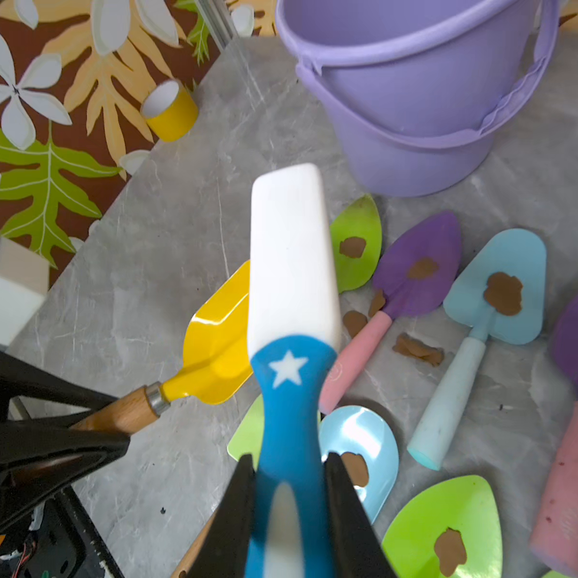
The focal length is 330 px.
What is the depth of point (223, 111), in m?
0.57
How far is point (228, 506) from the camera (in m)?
0.07
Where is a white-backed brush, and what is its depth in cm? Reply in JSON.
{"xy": [292, 260], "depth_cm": 12.6}
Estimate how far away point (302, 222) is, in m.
0.14
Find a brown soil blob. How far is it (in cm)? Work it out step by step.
Position in the image: (502, 294)
Endpoints: (499, 312), (510, 276)
Size in the image = sqrt((510 - 499)^2 + (312 - 276)^2) = 38 px
Real size: about 3.2 cm
Depth = focal length * real size / size in the image = 330 * 3.2 / 38 = 27.8 cm
